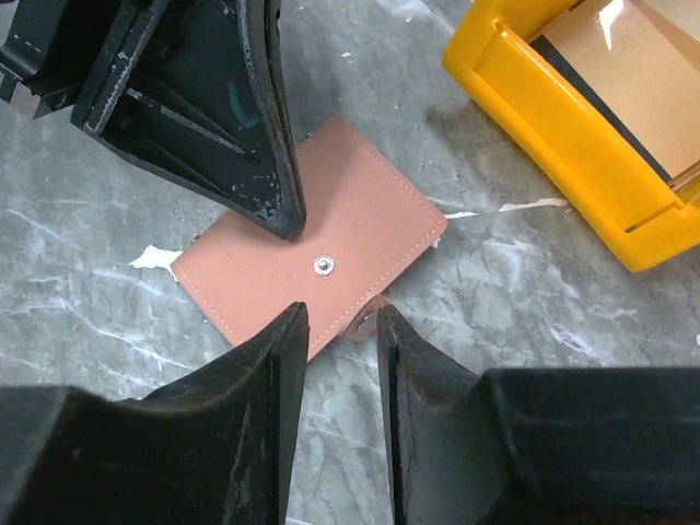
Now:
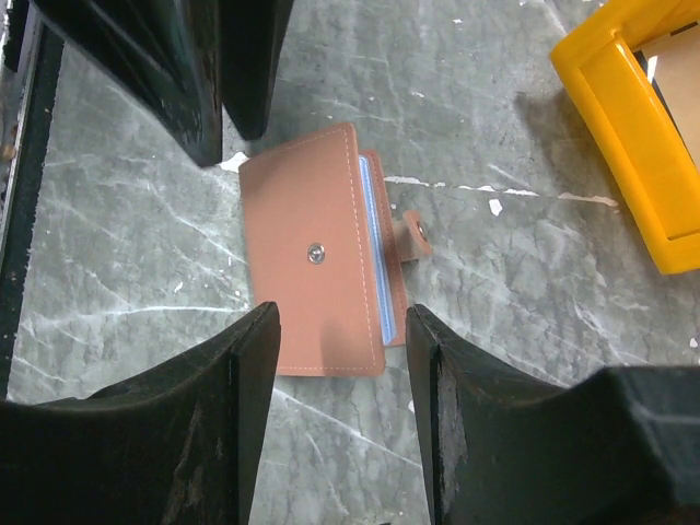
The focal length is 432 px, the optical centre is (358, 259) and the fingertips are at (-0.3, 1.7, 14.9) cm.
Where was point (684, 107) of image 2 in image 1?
[606, 85]
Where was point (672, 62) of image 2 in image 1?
[581, 40]
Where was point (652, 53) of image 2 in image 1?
[554, 34]
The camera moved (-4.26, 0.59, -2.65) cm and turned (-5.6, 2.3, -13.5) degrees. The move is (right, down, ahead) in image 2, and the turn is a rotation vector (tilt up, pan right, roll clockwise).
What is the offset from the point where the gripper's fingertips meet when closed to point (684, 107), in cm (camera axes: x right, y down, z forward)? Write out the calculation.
Match in image 1: (606, 85)
Lens distortion: small
Corrected for the turn = (606, 85) rotated by (5.6, -2.3, 13.5) degrees = (631, 102)
Parallax in x = 631 - 684 = -53 px
Pixels from centre = 631 - 358 = 273 px
Depth = (focal length * move right - pixels from centre * move ahead) / parallax = (432 * (-4.26) - 273 * (-2.65)) / (-53) = (-1840.32 - (-723.45)) / (-53) = -1116.87 / (-53) = 21.1 cm
Right of the camera ~ 16.2 cm
Down from the camera ~ -7.5 cm
From the fingertips = (right, down, depth) - fingertips = (16.2, -7.5, 21.1) - (-0.3, 1.7, 14.9) = (16.5, -9.2, 6.2) cm
Between the fingers? no
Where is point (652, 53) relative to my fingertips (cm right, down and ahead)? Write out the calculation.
Match in image 1: (554, 34)
Lens distortion: small
Corrected for the turn = (554, 34) rotated by (5.6, -2.3, 13.5) degrees = (596, 36)
Parallax in x = 596 - 652 = -56 px
Pixels from centre = 596 - 358 = 238 px
Depth = (focal length * move right - pixels from centre * move ahead) / parallax = (432 * (-4.26) - 238 * (-2.65)) / (-56) = (-1840.32 - (-630.7)) / (-56) = -1209.62 / (-56) = 21.6 cm
Right of the camera ~ 14.9 cm
Down from the camera ~ -10.5 cm
From the fingertips = (right, down, depth) - fingertips = (14.9, -10.5, 21.6) - (-0.3, 1.7, 14.9) = (15.2, -12.2, 6.7) cm
Between the fingers? no
